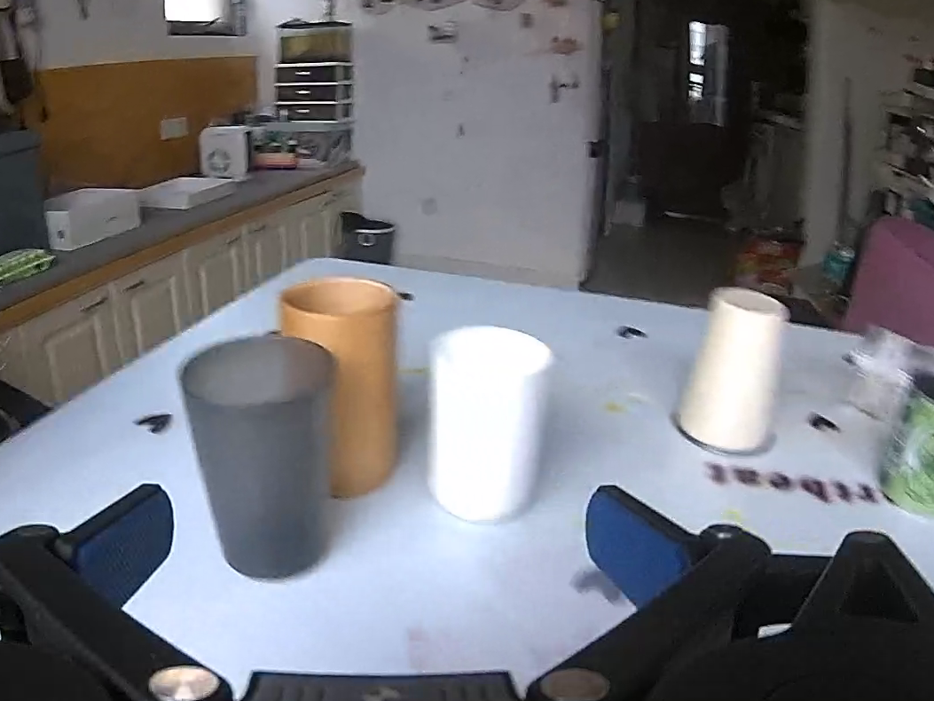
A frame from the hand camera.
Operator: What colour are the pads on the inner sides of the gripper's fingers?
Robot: Blue
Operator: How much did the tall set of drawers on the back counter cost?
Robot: Can't tell from the photo
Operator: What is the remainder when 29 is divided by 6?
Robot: The remainder is 5.
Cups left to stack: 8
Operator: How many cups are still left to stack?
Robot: 8 cups
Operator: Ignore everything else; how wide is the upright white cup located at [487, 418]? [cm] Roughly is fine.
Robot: 6
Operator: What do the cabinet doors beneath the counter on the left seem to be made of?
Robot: Painted wood
